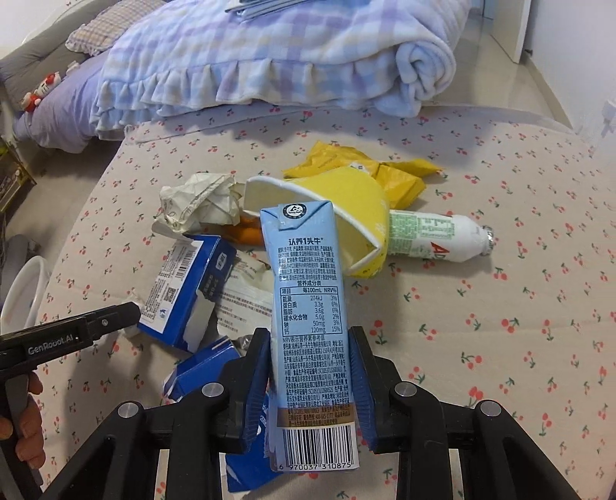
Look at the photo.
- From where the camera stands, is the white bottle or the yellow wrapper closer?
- The white bottle.
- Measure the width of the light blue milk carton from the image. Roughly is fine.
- Approximately 31 mm.
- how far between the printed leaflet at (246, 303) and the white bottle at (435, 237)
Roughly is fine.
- Approximately 136 mm.
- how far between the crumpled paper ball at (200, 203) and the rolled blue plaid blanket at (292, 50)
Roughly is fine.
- Approximately 181 mm.
